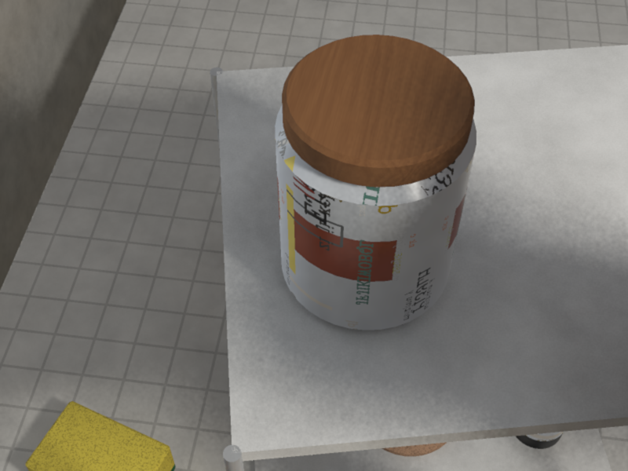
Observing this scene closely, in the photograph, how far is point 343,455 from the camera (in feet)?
2.329

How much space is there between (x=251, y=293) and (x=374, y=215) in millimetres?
110

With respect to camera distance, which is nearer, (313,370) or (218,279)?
(313,370)

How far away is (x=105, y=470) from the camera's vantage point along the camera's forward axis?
0.671 m

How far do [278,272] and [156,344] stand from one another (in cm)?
38.0

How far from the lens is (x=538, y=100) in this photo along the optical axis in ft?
1.693

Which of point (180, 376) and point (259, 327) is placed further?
point (180, 376)

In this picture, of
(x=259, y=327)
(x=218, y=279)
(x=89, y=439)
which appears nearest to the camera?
(x=259, y=327)

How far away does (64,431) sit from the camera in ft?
2.268

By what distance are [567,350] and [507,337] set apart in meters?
0.028

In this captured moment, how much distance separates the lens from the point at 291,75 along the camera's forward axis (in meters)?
0.354

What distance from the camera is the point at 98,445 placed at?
68.4 cm

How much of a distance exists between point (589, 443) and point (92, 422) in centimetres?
40.9

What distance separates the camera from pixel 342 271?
375 mm

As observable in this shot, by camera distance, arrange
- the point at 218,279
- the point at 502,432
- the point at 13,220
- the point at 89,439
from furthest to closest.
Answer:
the point at 13,220
the point at 218,279
the point at 89,439
the point at 502,432

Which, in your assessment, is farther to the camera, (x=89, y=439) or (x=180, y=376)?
(x=180, y=376)

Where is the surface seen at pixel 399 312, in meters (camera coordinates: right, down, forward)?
(0.040, 0.036, 0.401)

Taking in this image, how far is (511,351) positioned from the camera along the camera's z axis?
0.408 meters

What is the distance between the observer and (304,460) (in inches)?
27.85

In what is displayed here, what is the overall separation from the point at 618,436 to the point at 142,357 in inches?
16.53

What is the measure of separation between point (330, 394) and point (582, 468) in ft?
1.286

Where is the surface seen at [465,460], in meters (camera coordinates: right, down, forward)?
(0.125, 0.185, 0.707)

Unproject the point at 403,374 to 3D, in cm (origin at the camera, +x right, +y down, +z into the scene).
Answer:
(4.2, 6.5, 40.1)
